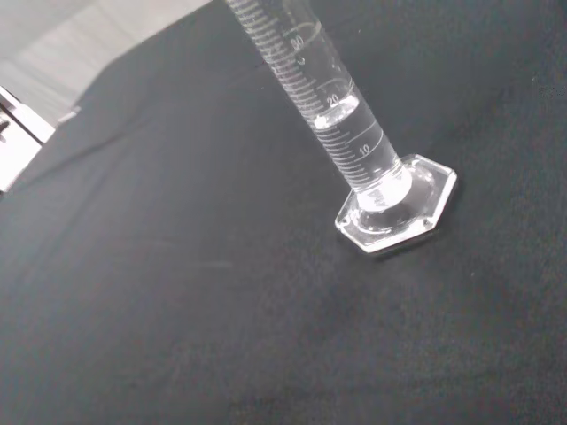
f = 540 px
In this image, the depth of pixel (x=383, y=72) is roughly 37 centimetres.
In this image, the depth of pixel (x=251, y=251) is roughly 31 centimetres.
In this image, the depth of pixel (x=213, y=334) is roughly 28 centimetres.
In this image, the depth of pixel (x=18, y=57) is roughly 213 centimetres.
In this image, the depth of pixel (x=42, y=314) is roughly 41 centimetres.
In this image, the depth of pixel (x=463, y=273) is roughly 22 centimetres.
